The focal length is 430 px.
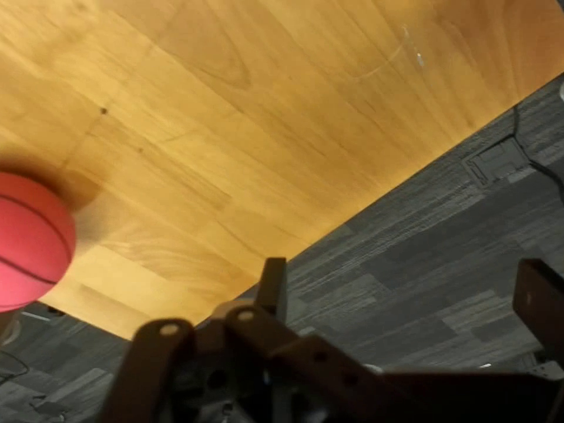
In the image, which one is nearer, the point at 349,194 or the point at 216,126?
the point at 216,126

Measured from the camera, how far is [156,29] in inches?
12.33

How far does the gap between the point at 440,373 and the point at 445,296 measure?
72.08 inches

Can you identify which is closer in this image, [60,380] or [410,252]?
[410,252]

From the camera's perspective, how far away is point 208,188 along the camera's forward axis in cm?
40.9

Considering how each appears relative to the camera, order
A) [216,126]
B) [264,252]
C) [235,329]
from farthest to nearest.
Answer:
1. [264,252]
2. [216,126]
3. [235,329]

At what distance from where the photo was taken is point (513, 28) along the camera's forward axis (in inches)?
11.18

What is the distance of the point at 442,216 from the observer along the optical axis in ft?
4.88

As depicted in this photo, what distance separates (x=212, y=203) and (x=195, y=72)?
0.13 meters

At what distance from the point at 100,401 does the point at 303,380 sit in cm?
329.8

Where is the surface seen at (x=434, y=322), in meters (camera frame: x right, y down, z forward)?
(0.692, 0.506, 1.899)

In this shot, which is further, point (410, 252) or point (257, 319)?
point (410, 252)

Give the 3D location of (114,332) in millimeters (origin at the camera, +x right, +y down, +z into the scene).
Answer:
(-221, 161, 596)

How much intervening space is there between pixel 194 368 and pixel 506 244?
5.465ft

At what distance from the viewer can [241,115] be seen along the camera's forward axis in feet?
1.16

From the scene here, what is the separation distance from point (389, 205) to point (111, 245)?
1162 millimetres

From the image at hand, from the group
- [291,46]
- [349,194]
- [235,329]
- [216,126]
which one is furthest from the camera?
[349,194]

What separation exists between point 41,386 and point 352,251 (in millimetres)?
2290

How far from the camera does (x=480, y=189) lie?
139.6 centimetres

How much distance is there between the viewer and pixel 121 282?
0.52m

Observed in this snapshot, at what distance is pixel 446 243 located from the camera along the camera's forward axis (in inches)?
61.72

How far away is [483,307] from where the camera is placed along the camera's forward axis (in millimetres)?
1795

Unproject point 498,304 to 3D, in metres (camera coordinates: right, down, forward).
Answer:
(0.930, 0.401, 1.774)
